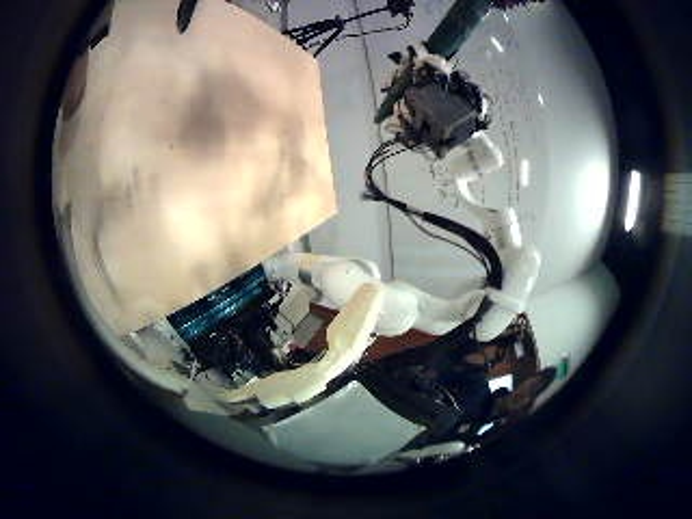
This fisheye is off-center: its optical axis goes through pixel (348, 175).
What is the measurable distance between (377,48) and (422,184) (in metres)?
1.032

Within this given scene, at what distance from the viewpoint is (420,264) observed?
104.5 cm

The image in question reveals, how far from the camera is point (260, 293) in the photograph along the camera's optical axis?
1.250ft

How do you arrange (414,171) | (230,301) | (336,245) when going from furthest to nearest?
(336,245) > (414,171) > (230,301)

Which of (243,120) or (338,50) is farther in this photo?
(338,50)

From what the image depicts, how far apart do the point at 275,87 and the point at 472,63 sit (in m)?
1.137

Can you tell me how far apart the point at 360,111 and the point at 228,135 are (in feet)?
3.136

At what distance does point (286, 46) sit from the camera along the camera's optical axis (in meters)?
0.513

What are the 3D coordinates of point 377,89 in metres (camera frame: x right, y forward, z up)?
(0.201, 1.057, 0.598)

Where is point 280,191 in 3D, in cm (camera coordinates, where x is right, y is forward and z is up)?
(-20.7, 47.1, -4.9)

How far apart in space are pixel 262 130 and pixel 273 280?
44.4 centimetres

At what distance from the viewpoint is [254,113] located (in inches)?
15.66

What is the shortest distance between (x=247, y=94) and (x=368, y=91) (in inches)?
35.62

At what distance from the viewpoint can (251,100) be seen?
15.31 inches

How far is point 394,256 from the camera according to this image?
1130mm

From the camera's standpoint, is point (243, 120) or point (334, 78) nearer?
point (243, 120)

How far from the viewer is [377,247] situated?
119.6cm

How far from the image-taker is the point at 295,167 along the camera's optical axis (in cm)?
54.5

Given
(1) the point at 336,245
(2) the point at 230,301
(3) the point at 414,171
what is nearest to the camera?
(2) the point at 230,301

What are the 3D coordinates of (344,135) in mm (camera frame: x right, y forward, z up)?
(-27, 1205, 300)

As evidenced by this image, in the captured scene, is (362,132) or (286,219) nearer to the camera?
(286,219)

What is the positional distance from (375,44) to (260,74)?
101.8cm

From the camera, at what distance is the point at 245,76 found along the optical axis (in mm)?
363
